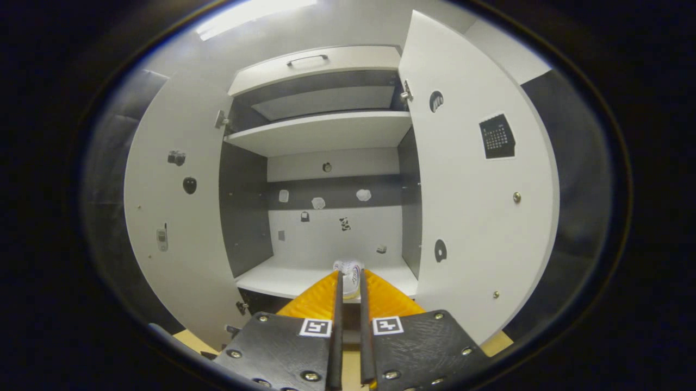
Point x=249, y=287 has a depth from the camera of 34.4 cm.
Point x=407, y=123 appears at a camera distance of 36.3 cm.
Looking through the camera, point x=345, y=151 is about 60.4 cm away.
